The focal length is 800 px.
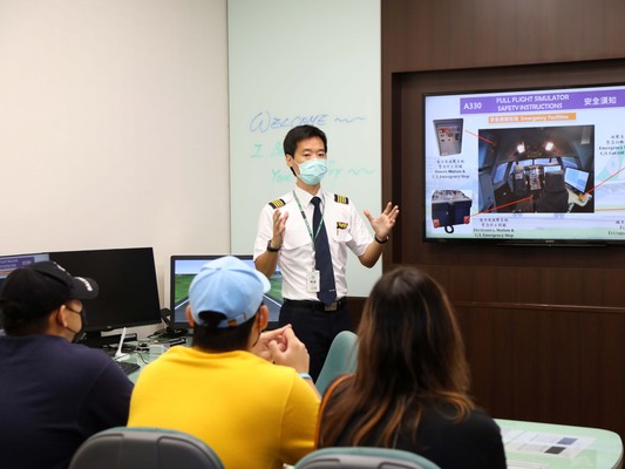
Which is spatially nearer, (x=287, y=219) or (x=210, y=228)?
(x=287, y=219)

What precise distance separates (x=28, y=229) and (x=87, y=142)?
56cm

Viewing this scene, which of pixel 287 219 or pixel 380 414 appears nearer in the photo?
pixel 380 414

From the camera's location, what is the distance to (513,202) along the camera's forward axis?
4.44m

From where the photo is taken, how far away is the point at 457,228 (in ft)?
15.0

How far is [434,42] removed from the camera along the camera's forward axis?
4538mm

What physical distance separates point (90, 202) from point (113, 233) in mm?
234

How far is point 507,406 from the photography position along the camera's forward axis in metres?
4.47

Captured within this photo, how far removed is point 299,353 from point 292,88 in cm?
279

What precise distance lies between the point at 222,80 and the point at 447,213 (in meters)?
1.65

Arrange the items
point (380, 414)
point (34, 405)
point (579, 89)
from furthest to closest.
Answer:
point (579, 89), point (34, 405), point (380, 414)

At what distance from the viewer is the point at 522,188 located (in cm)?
441

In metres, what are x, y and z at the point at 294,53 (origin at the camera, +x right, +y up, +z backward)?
(-0.11, 1.10, -4.87)

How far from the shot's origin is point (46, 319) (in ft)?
7.27

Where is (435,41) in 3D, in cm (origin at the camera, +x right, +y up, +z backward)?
(70, 109, -453)

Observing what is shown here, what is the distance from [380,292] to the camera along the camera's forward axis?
1.73 metres

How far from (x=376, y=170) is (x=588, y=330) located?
147cm

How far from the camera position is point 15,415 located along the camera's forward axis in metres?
2.03

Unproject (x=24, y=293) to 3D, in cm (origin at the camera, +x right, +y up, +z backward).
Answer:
(-79, -16, -220)

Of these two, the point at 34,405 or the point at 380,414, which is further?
the point at 34,405

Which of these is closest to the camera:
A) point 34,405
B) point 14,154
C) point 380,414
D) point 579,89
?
point 380,414

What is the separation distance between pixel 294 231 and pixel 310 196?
20cm

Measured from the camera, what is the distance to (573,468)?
2220 millimetres
